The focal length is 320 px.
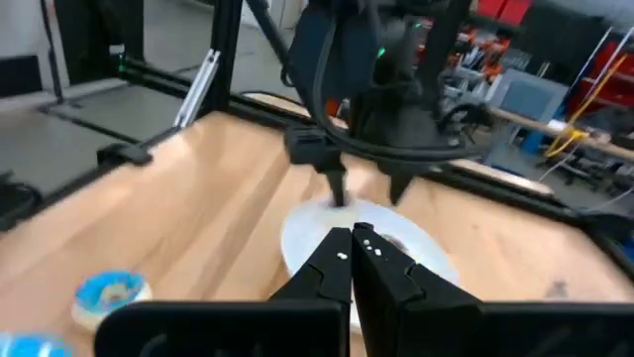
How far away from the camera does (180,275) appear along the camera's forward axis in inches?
10.69

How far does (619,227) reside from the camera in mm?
547

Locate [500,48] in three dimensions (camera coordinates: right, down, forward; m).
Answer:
(0.970, -0.700, 1.694)

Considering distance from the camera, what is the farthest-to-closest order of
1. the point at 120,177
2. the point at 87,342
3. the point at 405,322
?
the point at 120,177, the point at 87,342, the point at 405,322

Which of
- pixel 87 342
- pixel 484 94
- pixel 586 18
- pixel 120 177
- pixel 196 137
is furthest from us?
pixel 586 18

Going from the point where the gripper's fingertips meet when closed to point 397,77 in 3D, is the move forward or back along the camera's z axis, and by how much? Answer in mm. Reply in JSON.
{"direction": "forward", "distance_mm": 155}

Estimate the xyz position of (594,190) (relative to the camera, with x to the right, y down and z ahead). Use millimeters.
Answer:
(2592, 107, 2976)

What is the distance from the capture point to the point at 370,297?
0.248ft

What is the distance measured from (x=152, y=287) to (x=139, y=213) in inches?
3.68

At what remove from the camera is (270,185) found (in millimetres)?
425

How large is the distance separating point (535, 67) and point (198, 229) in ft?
12.087

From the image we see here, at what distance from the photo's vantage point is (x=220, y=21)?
49.2cm

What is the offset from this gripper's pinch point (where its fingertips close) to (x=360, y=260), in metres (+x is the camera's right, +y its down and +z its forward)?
(0.000, 0.002, -0.027)

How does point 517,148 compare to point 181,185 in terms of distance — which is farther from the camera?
point 517,148

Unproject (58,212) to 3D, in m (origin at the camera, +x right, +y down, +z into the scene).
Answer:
(-0.240, 0.031, 0.293)

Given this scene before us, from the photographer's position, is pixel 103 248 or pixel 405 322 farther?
pixel 103 248

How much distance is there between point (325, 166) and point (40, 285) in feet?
0.782

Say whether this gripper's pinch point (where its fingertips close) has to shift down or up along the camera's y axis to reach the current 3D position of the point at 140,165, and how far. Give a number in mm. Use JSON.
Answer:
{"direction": "up", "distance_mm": 36}

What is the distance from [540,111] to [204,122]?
1872 millimetres

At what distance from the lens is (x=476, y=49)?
5.594 feet

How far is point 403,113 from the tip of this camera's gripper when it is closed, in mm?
176

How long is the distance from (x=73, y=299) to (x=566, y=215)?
70.2cm

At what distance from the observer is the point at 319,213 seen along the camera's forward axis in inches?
14.49

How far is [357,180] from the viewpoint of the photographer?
0.500 metres

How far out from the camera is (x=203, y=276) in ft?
0.907

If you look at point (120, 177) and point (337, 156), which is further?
point (120, 177)

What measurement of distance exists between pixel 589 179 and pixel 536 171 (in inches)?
28.65
